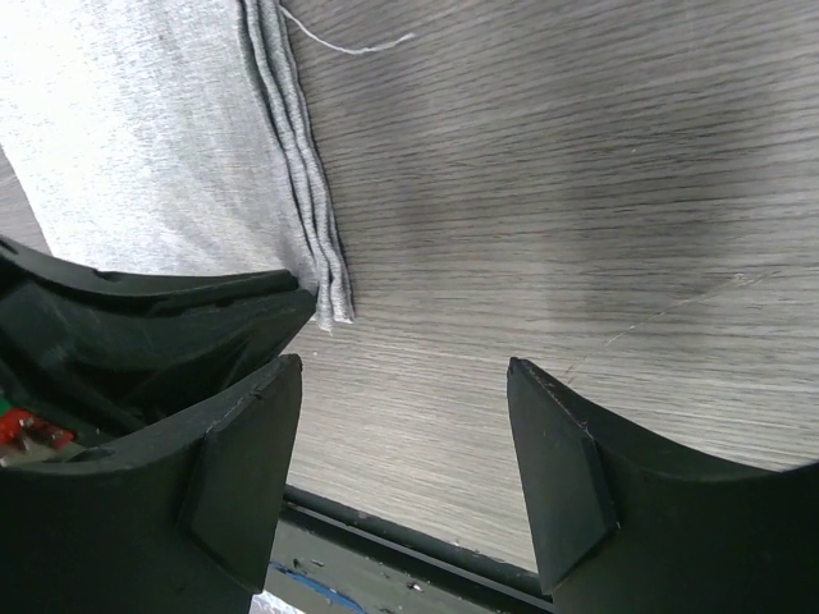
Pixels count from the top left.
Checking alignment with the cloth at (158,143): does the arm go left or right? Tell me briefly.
Left, that's it.
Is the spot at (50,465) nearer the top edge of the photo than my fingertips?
No.
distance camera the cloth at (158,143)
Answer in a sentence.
That's 23.9 cm.
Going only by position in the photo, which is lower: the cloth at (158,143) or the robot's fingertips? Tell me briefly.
In the photo, the robot's fingertips appear lower than the cloth at (158,143).
